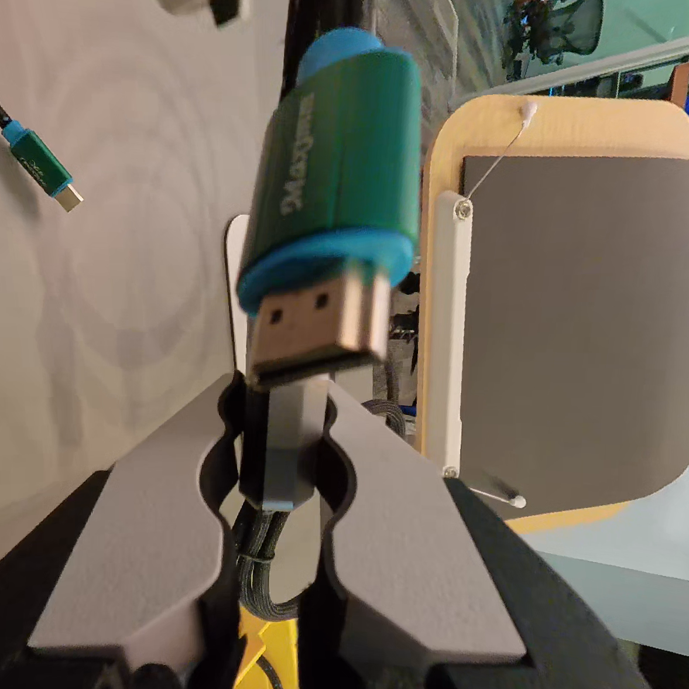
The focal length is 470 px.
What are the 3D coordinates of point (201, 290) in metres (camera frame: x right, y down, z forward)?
(-0.114, -0.039, 0.367)

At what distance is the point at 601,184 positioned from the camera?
412mm

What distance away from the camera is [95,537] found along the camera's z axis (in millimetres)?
69

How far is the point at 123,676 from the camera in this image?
5.2cm

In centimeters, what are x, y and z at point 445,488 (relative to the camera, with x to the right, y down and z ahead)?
(1.9, 2.9, 9.1)

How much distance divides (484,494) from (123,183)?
35.7 centimetres

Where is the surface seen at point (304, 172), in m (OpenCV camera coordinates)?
(-0.007, -0.024, 0.075)

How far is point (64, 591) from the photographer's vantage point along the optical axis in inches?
2.33

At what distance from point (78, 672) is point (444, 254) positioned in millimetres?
340

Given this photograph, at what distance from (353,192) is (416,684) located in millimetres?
65

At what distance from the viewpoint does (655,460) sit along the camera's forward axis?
1.581 feet

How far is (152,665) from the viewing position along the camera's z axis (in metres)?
0.051

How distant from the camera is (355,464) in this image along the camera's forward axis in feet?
0.312

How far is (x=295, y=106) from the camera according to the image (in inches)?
3.36

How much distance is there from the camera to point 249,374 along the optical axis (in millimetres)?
80
